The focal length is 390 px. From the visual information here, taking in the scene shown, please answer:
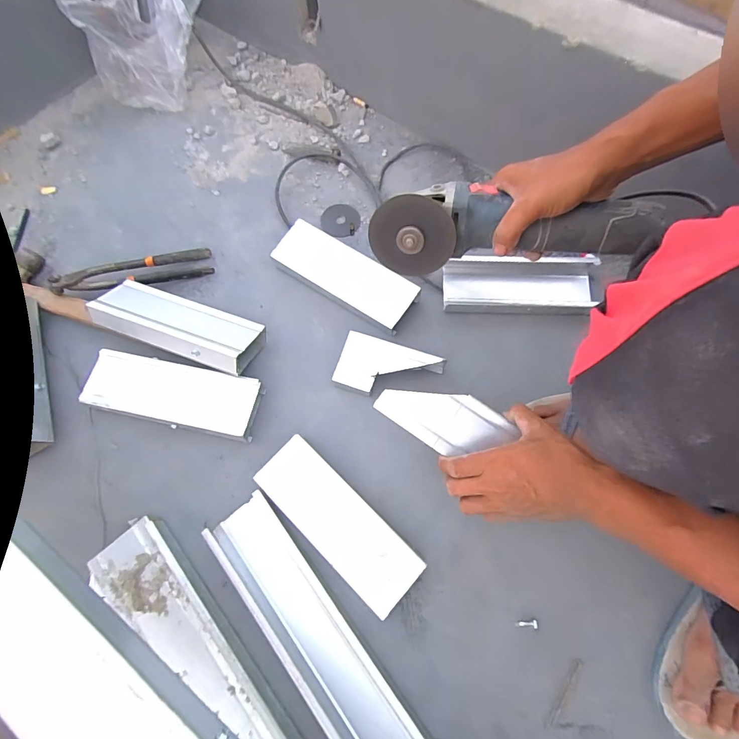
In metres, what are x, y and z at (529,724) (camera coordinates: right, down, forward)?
(0.168, 0.373, 0.412)

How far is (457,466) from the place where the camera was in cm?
41.9

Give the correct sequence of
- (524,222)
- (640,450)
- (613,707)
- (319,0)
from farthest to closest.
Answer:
(319,0) → (613,707) → (524,222) → (640,450)

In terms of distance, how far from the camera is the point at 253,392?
1.682ft

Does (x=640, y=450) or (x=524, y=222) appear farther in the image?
(x=524, y=222)

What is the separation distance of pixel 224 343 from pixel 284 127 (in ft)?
1.525

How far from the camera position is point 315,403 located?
542mm

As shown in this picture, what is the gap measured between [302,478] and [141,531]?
7.59 inches

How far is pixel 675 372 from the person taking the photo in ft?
0.445

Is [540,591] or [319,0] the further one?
[319,0]

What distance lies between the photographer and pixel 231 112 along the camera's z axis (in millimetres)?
745

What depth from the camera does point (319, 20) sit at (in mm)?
672

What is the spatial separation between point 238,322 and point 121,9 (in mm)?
572

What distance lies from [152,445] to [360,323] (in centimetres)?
32.8

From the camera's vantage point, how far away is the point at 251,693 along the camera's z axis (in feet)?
1.316

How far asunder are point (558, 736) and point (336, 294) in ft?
1.869

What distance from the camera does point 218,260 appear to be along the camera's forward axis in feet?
2.052

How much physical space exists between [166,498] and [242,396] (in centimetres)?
16.0

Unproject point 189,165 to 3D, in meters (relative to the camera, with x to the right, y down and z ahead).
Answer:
(-0.319, -0.361, 0.698)

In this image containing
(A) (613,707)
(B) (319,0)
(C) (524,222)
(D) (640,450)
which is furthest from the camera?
(B) (319,0)

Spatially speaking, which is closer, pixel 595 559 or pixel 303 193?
pixel 595 559

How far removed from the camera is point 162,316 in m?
0.535

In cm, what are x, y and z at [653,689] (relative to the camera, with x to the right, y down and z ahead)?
(31.2, 35.1, 43.1)
